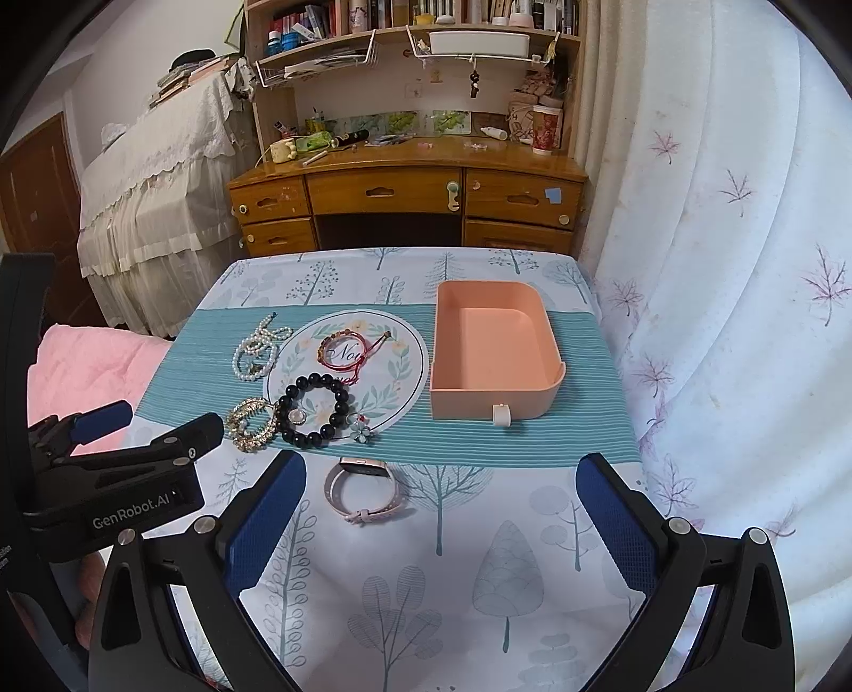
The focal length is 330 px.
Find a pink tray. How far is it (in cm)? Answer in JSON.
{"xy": [495, 354], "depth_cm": 39.0}
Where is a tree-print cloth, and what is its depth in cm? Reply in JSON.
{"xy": [492, 585], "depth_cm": 22.6}
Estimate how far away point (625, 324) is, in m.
0.534
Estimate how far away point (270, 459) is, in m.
0.285
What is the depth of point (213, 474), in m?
0.264
